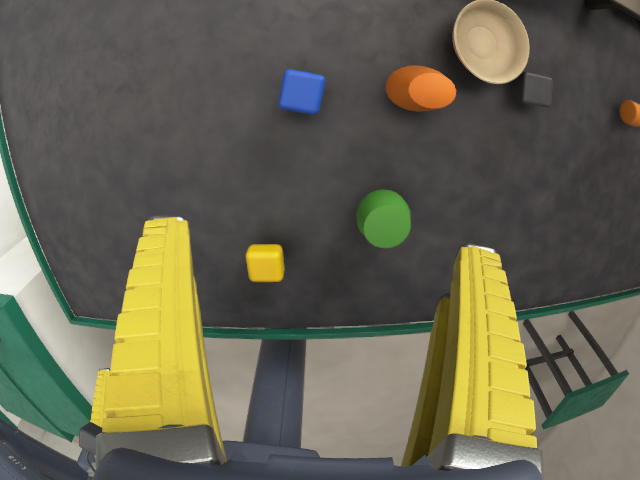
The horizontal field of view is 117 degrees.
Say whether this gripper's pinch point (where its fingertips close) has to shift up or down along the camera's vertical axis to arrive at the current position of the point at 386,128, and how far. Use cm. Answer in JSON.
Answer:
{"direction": "up", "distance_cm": 18.4}

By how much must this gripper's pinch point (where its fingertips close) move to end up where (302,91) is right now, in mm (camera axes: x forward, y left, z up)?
(224, 24, 203)

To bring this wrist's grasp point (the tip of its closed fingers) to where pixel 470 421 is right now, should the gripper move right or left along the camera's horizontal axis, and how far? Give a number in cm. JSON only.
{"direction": "right", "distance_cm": 3.3}

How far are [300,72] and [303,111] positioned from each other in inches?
2.05

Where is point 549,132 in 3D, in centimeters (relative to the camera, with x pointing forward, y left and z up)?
(43.8, -41.2, 19.3)

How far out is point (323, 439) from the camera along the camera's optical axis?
263.6cm

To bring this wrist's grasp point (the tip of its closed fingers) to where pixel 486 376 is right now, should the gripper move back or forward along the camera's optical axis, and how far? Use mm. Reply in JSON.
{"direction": "back", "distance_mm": 77}

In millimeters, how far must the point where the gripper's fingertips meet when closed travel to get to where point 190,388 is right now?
93

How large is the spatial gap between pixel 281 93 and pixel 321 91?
0.169 feet

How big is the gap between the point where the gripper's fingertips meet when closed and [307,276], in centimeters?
44.6

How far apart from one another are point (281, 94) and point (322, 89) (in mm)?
53

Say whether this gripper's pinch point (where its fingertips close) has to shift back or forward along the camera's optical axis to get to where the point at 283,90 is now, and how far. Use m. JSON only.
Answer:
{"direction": "forward", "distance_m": 0.224}

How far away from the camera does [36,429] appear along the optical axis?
11.455ft

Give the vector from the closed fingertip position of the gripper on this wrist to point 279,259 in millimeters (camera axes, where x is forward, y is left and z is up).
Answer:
(360, 67, -18)

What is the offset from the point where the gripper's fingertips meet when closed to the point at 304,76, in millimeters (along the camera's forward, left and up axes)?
(215, 21, 220)

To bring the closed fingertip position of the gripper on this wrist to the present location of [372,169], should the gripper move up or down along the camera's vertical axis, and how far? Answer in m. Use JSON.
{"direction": "up", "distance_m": 0.125}

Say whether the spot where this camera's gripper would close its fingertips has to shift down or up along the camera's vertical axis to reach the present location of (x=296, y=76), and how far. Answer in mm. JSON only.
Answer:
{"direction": "up", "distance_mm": 220}

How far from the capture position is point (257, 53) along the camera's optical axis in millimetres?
399

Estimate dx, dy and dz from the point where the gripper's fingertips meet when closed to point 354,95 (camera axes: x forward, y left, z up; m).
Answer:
(0.284, -0.050, 0.227)

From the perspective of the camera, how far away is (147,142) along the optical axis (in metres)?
0.461
